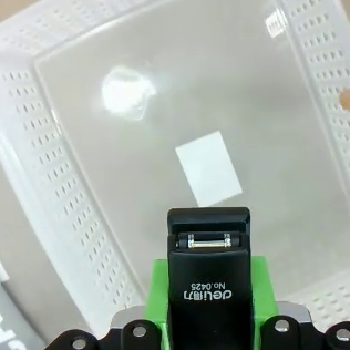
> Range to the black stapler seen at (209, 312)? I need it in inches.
4.7 inches
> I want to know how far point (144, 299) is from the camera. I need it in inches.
12.5 inches
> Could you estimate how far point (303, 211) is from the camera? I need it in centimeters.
30.4 centimeters
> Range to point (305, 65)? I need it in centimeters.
27.9 centimeters
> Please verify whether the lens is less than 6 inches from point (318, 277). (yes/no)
No
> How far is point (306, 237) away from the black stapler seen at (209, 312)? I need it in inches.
8.3 inches
